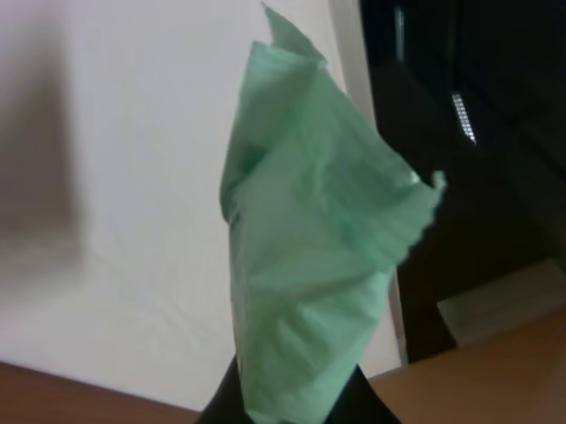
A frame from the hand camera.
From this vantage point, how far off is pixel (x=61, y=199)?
It's 22.1 cm away.
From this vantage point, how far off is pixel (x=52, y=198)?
It's 21.8 cm away.
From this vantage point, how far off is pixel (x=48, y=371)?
It's 38.6 cm away.
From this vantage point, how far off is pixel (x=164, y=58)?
It's 17.3 cm away.
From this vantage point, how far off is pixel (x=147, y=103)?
It's 18.8 cm away.
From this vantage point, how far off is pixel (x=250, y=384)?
It's 6.3 cm away.
